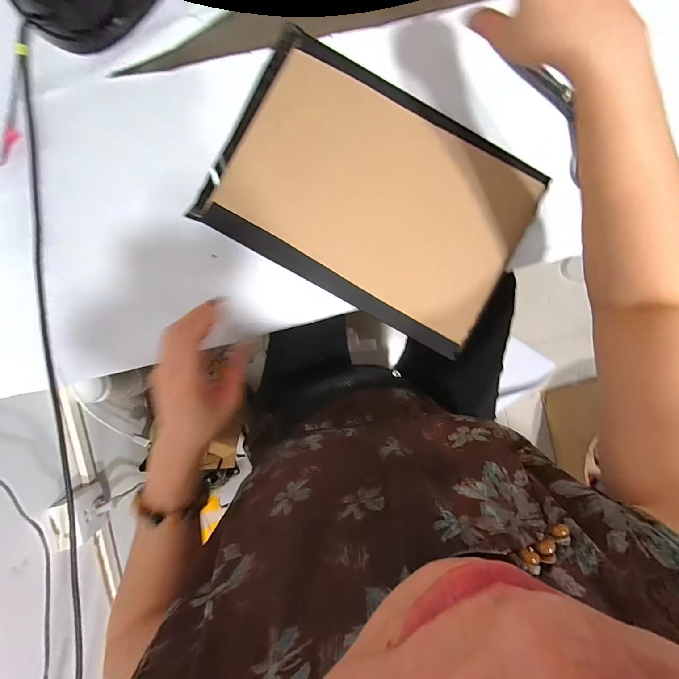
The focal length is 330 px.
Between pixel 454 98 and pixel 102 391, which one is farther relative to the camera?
pixel 102 391

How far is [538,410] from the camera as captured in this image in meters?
1.139

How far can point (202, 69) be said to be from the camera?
0.406 meters

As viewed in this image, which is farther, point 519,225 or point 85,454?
point 85,454

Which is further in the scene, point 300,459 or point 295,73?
point 295,73

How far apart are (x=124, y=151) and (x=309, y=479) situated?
43.8cm

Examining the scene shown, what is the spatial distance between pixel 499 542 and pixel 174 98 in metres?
0.544

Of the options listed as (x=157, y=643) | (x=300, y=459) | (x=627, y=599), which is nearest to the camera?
(x=627, y=599)

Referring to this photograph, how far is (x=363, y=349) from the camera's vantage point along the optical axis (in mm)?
1110

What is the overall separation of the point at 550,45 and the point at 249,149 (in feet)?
1.004

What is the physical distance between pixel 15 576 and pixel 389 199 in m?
0.799

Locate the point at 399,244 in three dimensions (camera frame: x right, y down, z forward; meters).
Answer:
(0.077, -0.122, 0.427)

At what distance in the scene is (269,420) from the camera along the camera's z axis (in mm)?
569

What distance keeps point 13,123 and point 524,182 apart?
0.618 meters

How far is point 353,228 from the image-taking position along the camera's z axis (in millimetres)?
423

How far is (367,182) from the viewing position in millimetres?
414

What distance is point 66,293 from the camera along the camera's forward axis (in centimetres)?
41.4

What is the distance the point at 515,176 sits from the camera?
1.364 ft

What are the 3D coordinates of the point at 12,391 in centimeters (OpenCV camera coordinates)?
(-43.0, 6.8, 43.7)

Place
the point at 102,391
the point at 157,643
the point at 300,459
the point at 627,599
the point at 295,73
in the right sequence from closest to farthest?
the point at 627,599, the point at 157,643, the point at 300,459, the point at 295,73, the point at 102,391

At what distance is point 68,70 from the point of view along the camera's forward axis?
395 millimetres

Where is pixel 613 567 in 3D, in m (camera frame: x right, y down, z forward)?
(0.143, 0.118, 0.173)

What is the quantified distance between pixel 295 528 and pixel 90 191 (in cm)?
45.1
